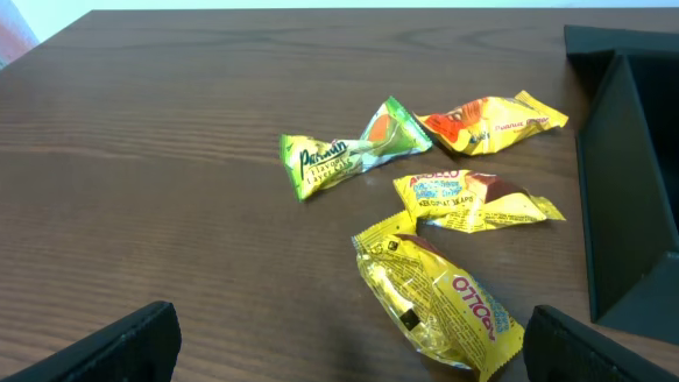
true distance the spot at column 113, row 80 to the spot at column 2, row 195: 19 cm.
the spot at column 380, row 54 z distance from camera: 46 cm.
range to the spot at column 2, row 195: 34 cm.
the spot at column 289, row 305 vs the spot at column 113, row 80 closest: The spot at column 289, row 305.
the spot at column 2, row 107 distance to camera: 45 cm.
the spot at column 141, row 304 z-depth: 25 cm.
